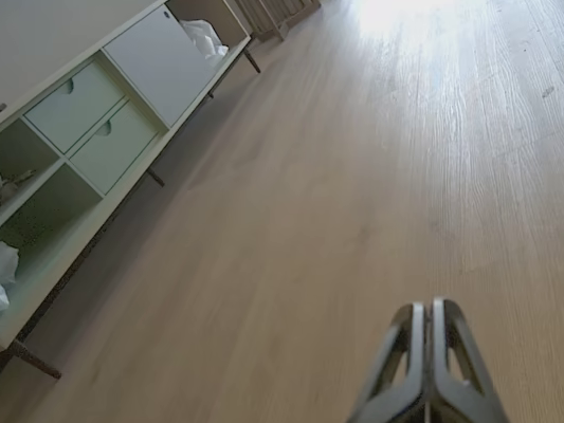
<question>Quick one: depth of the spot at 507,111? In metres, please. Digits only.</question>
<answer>1.05</answer>
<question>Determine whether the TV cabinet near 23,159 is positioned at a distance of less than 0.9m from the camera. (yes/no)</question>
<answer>No</answer>
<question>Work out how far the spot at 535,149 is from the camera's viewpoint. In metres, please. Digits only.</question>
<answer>0.89</answer>
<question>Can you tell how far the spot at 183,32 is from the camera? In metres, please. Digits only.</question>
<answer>2.18</answer>
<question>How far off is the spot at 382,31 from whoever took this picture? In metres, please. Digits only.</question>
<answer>2.03</answer>
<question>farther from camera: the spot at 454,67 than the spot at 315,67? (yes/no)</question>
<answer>No</answer>
